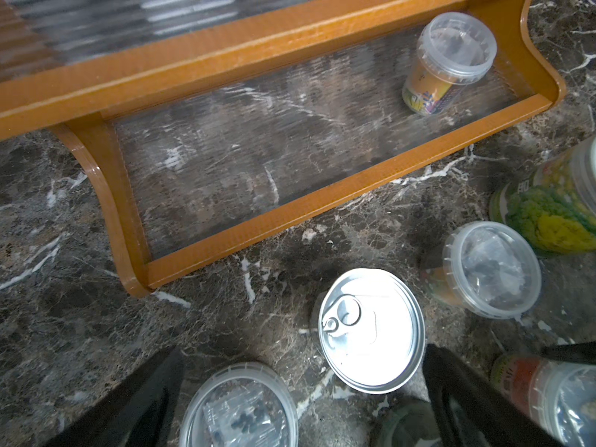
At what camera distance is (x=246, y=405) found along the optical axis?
157 millimetres

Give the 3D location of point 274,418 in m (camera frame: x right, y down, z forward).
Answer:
(-0.014, 0.110, 0.155)

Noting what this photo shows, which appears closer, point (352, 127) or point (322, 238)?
point (322, 238)

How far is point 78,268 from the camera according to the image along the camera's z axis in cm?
23.1

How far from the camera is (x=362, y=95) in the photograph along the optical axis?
0.303m

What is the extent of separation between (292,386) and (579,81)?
0.519m

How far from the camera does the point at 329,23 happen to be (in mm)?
116

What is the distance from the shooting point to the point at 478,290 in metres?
0.185

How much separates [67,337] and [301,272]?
0.202 meters

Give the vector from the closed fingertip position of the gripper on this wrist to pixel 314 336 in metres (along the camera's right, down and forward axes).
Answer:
(0.013, 0.046, 0.128)

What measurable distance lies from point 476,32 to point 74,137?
13.93 inches

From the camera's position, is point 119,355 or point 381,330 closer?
point 381,330

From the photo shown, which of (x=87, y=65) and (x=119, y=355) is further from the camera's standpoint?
(x=119, y=355)

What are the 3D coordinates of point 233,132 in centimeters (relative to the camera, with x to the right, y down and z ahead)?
(-7.1, -9.4, 27.8)

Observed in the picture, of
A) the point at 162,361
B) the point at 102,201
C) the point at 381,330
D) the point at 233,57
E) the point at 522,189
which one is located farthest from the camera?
the point at 522,189

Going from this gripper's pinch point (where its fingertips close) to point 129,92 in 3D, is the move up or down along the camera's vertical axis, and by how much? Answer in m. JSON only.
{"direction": "up", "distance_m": 0.098}

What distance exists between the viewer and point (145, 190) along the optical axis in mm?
253

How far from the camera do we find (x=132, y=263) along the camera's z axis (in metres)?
0.198

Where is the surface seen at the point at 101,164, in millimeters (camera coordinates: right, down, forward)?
(-163, -46, 211)

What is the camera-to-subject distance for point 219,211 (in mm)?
249

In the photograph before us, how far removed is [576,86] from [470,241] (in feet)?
1.120

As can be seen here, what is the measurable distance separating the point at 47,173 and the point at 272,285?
24.7cm

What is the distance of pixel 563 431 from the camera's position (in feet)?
0.519

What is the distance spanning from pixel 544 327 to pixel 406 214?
164 mm

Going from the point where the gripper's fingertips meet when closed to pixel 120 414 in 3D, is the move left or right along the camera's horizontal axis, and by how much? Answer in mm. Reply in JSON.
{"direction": "left", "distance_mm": 48}

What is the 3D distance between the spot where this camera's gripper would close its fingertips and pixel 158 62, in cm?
12.5

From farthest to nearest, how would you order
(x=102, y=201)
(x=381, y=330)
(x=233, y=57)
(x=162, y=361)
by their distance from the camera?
(x=102, y=201) > (x=381, y=330) > (x=233, y=57) > (x=162, y=361)
